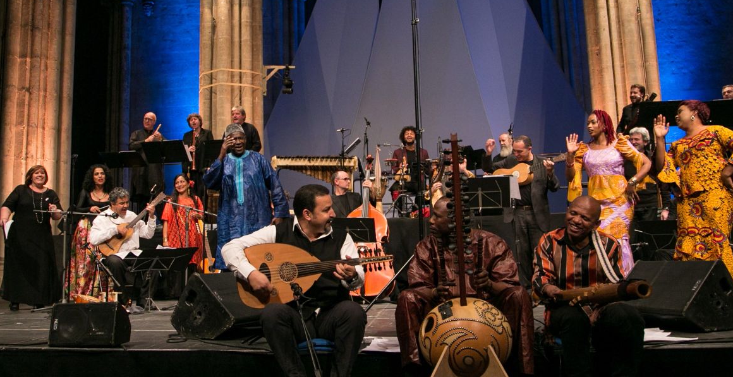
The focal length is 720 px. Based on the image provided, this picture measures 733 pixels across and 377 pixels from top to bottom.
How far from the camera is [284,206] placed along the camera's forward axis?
6828 millimetres

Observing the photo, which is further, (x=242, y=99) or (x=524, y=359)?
(x=242, y=99)

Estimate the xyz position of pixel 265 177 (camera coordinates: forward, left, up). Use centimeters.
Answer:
(689, 98, 11)

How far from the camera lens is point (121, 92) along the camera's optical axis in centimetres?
1830

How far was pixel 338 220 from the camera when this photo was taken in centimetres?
753

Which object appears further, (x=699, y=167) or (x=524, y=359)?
(x=699, y=167)

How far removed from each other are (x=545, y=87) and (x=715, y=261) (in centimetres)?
718

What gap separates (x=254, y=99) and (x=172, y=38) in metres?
7.92

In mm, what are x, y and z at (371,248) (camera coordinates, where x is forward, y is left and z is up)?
(7712, -47, -641)

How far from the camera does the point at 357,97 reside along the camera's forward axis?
1257 centimetres

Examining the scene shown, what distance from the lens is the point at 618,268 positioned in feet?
14.6

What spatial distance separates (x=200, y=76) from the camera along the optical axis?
459 inches

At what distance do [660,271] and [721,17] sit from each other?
43.7 feet

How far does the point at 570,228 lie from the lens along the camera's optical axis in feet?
14.5

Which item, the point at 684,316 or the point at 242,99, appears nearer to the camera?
the point at 684,316

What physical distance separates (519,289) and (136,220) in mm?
5274

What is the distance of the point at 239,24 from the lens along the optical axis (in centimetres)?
1188

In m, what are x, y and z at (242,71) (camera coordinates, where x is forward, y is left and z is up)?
(11.65, 2.03, 1.92)

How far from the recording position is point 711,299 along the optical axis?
16.8 ft

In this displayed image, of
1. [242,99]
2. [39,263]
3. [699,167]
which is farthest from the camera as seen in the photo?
[242,99]

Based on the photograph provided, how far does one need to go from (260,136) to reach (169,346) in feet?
24.1

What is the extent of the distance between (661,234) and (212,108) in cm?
688

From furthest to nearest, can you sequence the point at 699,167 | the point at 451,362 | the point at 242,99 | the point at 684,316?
the point at 242,99
the point at 699,167
the point at 684,316
the point at 451,362
